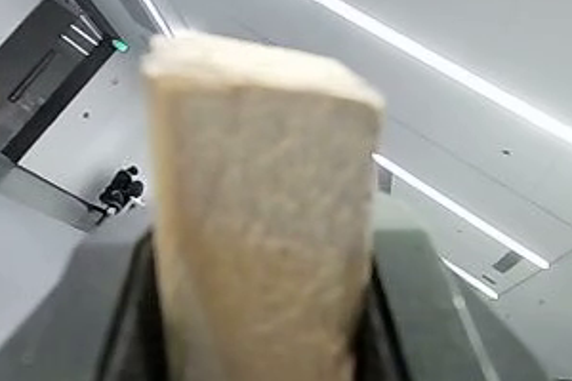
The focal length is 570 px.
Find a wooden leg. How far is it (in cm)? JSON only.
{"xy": [262, 132], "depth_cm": 6.2}
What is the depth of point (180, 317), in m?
0.069
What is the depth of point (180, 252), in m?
0.066
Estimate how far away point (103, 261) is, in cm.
7.1
